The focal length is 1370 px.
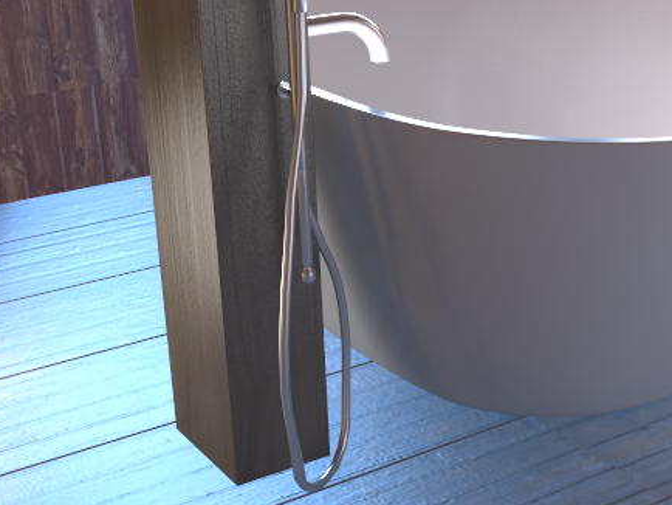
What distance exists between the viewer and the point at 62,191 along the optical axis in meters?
4.08

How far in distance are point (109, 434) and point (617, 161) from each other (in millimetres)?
1142

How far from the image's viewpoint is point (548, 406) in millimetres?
2560

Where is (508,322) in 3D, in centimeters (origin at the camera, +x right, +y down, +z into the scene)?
(30, 12, 240)

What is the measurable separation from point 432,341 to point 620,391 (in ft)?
1.19

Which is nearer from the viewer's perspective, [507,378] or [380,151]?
[380,151]

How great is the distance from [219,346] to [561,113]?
4.78 feet

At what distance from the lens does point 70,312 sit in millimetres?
3248

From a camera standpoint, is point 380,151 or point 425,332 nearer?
point 380,151

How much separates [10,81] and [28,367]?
1.20 metres

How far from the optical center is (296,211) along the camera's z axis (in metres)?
2.37

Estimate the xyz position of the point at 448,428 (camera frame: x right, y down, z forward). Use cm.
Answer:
(22, 34, 263)

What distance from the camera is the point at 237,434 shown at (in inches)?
96.2

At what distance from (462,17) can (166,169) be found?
5.06ft

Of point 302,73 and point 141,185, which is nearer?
point 302,73

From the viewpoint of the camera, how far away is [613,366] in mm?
2452

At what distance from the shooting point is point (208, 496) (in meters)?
2.45

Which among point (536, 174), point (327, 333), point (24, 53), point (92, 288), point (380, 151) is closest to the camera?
point (536, 174)

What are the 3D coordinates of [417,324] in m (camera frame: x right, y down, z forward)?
(0.15, 0.13, 2.55)

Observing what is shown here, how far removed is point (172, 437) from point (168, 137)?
610mm

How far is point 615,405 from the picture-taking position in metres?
2.58

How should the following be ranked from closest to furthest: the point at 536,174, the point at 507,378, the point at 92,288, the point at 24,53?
the point at 536,174
the point at 507,378
the point at 92,288
the point at 24,53

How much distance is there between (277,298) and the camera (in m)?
2.40
